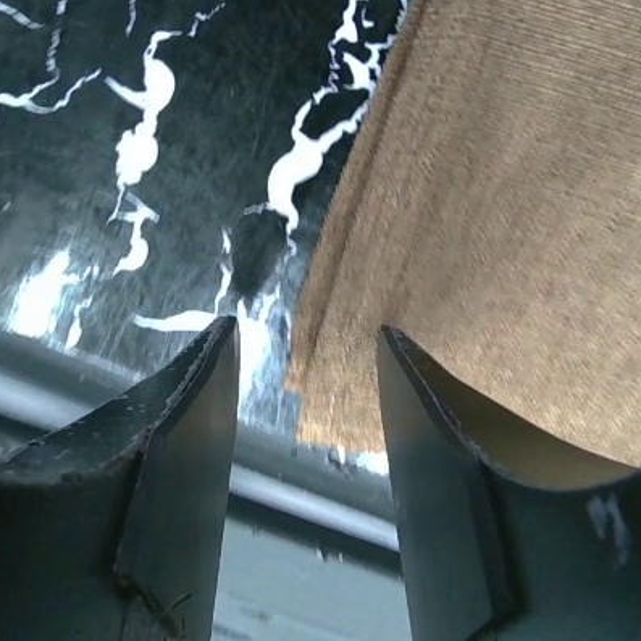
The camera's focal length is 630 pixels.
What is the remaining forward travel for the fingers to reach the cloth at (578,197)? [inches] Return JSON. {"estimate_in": 0.6}
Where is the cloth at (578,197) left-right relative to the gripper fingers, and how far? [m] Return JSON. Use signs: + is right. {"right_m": 0.059}
